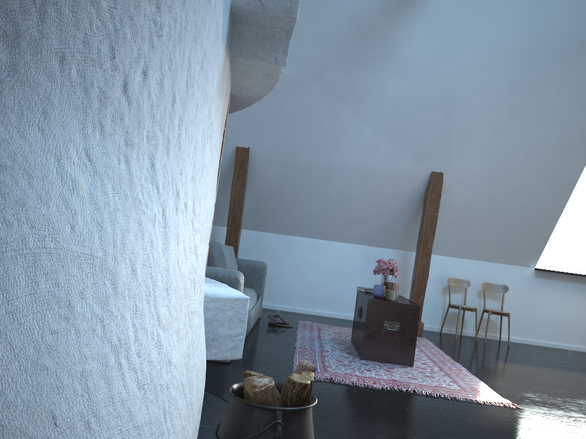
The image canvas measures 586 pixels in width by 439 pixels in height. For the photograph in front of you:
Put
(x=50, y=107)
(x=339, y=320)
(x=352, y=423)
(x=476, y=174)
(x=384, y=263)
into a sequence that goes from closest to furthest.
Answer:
(x=50, y=107) < (x=352, y=423) < (x=384, y=263) < (x=476, y=174) < (x=339, y=320)

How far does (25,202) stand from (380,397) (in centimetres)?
283

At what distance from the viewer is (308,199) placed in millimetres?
6367

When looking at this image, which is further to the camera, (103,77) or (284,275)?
(284,275)

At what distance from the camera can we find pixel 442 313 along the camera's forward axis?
21.8ft

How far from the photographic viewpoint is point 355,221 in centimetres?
650

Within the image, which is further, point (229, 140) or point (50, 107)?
point (229, 140)

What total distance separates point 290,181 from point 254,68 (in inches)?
180

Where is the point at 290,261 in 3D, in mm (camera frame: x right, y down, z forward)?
(-34, 530, 6725)

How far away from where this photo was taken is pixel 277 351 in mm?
4138

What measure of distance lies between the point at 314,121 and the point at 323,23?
3.43 feet

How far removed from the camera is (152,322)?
96cm

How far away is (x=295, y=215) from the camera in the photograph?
6543 mm

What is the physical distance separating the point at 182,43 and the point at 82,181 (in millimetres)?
449

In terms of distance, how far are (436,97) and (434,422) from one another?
3.56m

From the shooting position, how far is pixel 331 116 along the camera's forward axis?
5676mm

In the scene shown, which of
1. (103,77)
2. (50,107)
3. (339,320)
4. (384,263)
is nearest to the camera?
(50,107)

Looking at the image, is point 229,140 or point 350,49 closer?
point 350,49

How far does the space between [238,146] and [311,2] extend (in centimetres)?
179

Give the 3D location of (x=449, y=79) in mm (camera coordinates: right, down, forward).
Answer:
(1571, -1401, 5292)

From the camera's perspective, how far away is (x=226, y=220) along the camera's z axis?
6698mm

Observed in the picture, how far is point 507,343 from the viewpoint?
6379 millimetres

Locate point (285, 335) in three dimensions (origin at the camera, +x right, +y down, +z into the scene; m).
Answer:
(-0.07, 1.07, 4.88)
